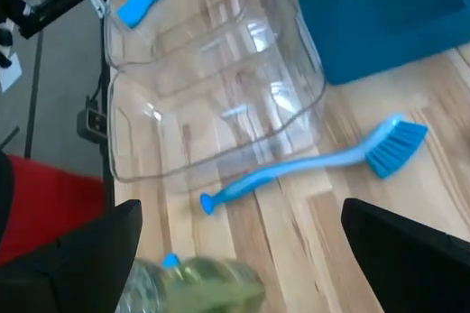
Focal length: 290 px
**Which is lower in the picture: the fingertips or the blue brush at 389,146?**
the fingertips

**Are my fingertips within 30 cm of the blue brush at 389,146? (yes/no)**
yes

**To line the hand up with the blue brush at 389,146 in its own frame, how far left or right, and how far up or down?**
right 16.3 cm / down 3.7 cm

